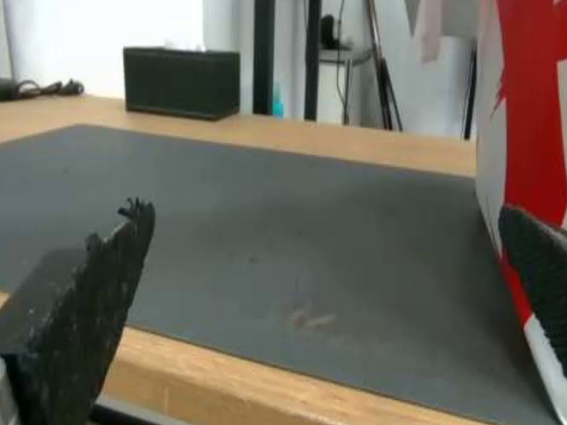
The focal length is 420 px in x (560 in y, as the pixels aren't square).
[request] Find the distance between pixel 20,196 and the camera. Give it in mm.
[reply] 452
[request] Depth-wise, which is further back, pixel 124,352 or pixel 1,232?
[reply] pixel 1,232
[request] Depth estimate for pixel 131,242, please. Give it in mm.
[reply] 111
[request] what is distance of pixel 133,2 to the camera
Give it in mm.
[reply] 949
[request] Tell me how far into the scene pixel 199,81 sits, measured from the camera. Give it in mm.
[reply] 802
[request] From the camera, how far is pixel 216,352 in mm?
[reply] 257
